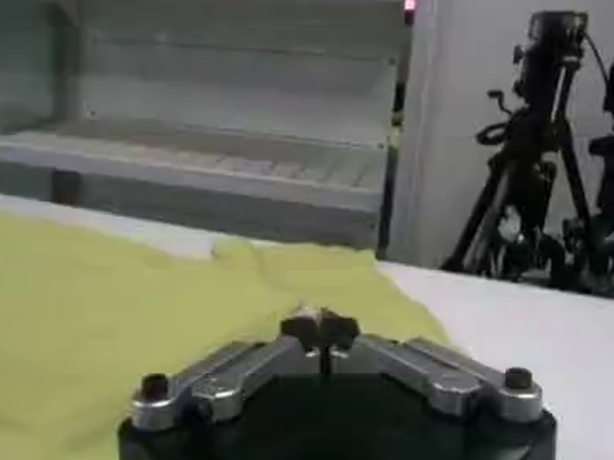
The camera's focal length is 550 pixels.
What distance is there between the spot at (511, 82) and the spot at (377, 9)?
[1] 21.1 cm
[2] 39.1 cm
[2] 39.1 cm

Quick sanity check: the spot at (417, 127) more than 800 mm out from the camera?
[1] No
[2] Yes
[2] Yes

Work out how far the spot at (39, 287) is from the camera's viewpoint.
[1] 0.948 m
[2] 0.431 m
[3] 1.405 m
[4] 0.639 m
[2] 0.431 m

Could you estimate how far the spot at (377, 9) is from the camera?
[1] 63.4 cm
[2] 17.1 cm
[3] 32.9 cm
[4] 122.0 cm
[4] 122.0 cm

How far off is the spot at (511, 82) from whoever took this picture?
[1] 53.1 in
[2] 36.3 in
[1] 53.1 in

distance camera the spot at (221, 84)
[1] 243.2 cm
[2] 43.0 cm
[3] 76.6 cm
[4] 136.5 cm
[4] 136.5 cm

